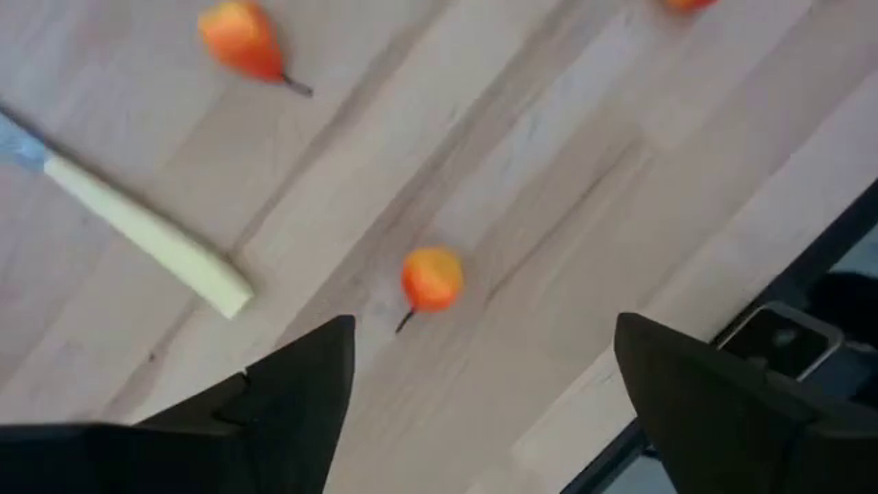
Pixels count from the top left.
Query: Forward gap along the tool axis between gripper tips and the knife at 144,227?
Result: 10.5 centimetres
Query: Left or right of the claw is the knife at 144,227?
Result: Left
